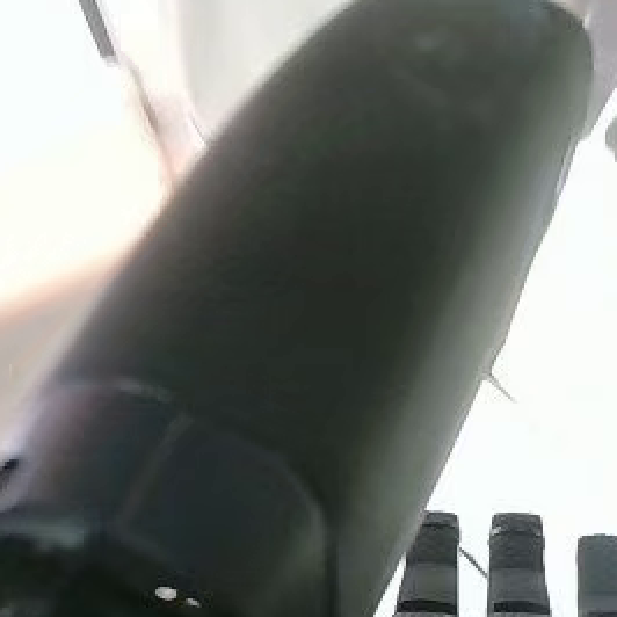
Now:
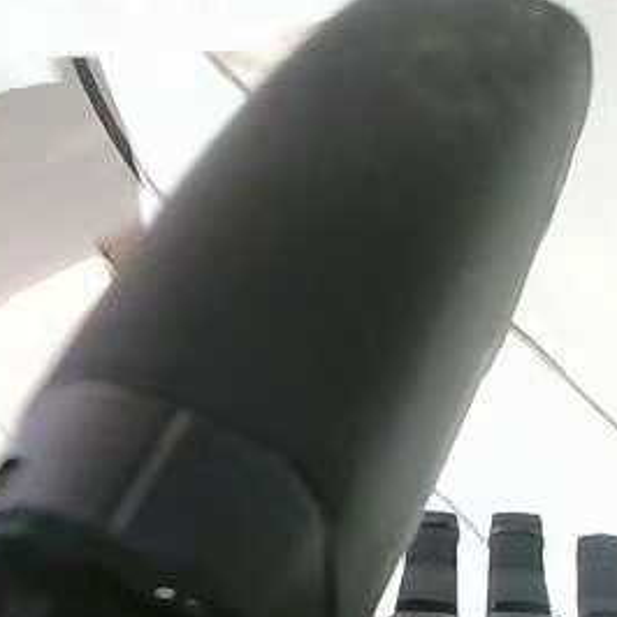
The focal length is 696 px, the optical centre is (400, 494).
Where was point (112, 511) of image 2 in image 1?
on the gripper
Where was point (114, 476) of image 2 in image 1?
on the gripper
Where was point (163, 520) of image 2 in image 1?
on the gripper
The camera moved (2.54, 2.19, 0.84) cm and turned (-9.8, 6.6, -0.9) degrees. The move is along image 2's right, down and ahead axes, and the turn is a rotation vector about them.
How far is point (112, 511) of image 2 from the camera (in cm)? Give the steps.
Match in image 1: it moves with the camera, so can't triangulate
Estimated depth ≈ 4.8 cm
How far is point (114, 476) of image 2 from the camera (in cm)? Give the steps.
Match in image 1: it moves with the camera, so can't triangulate
Estimated depth ≈ 4.9 cm
